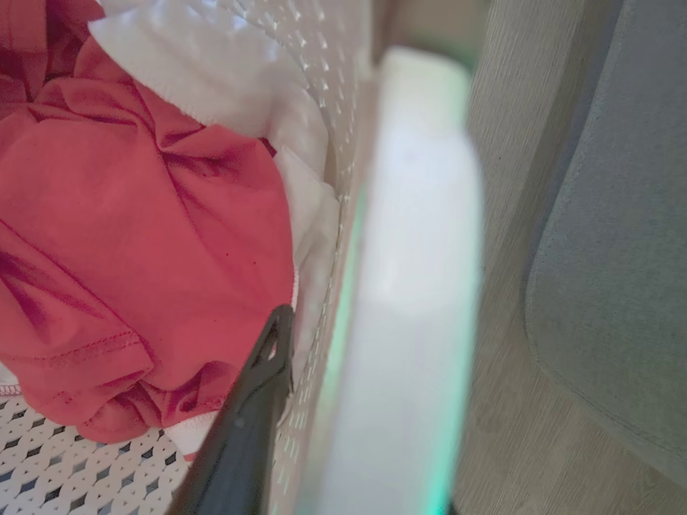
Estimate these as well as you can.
1. Who is nearer to the camera, point 489,75 or point 652,239?
Point 652,239
2. Measure how much further back point 512,79 is relative to point 666,189.
19.7 cm
3. Which is nearest the camera out of point 589,179 and point 507,178?
Point 589,179
